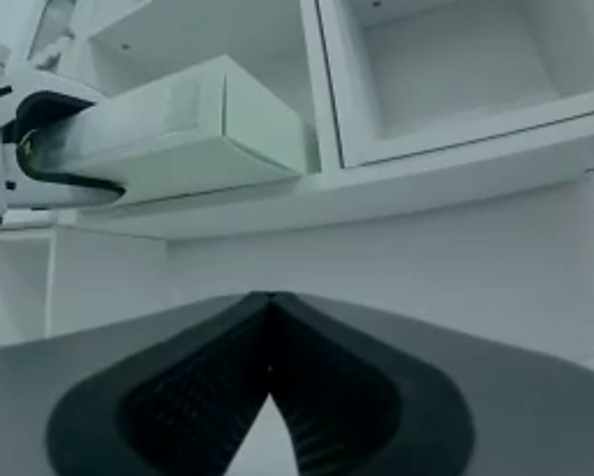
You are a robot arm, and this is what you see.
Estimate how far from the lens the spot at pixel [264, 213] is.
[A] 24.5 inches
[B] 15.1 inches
B
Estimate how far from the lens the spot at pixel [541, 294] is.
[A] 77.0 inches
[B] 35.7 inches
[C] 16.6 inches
C
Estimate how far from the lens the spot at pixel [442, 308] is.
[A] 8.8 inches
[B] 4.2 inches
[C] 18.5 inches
C
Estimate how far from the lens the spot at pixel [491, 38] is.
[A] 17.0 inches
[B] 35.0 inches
A
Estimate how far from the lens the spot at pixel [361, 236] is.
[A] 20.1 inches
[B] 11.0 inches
A
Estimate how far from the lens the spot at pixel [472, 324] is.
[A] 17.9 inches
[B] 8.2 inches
A
